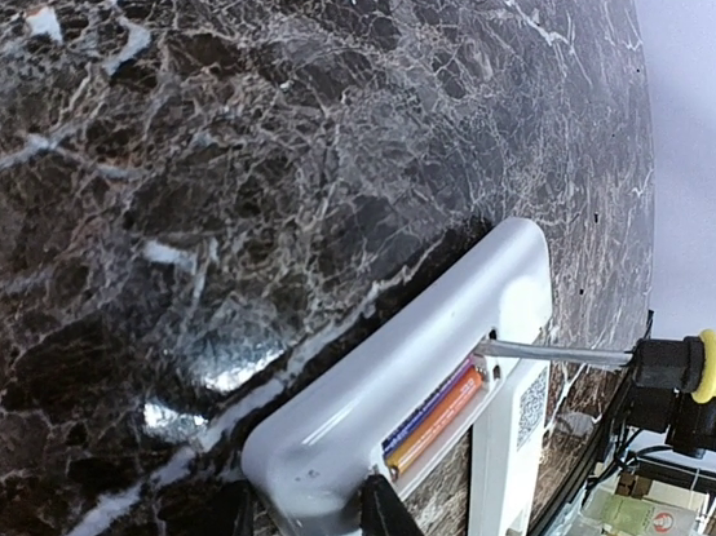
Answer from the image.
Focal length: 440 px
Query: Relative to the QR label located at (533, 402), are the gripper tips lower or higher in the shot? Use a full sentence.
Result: In the shot, the gripper tips appear lower than the QR label located at (533, 402).
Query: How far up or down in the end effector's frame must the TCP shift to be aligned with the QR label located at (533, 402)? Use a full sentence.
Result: The up/down offset of the QR label located at (533, 402) from the tool axis, in the end effector's frame, is 25 mm down.
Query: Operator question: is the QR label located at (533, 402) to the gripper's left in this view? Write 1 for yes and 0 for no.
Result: 0
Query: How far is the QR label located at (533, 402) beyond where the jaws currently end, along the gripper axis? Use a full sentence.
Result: The approach-axis offset between the TCP and the QR label located at (533, 402) is 54 mm.
